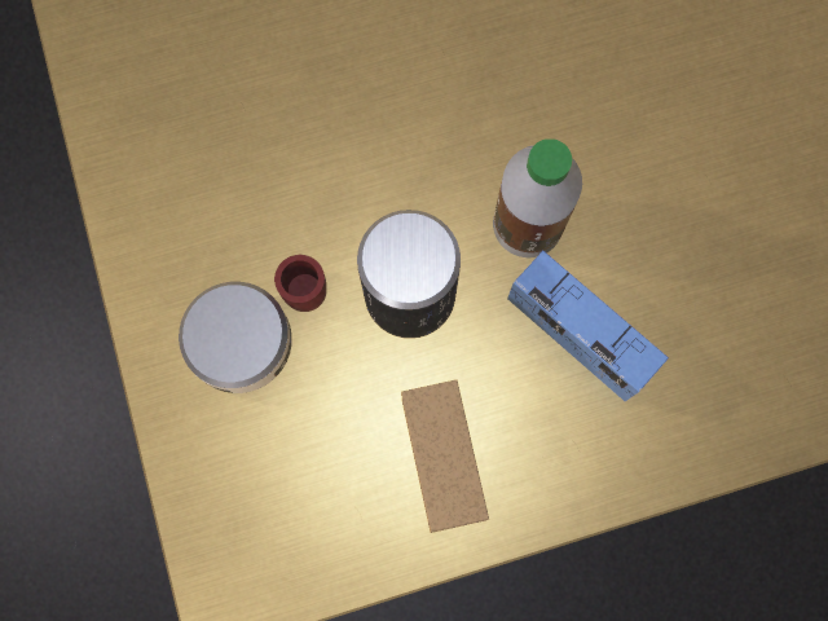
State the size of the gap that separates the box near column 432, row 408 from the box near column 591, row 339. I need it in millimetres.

85 mm

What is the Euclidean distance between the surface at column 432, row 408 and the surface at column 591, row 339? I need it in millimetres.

132 mm

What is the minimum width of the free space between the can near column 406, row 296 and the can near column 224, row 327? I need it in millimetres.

63 mm

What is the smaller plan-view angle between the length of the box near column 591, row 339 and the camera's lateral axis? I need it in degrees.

43 degrees

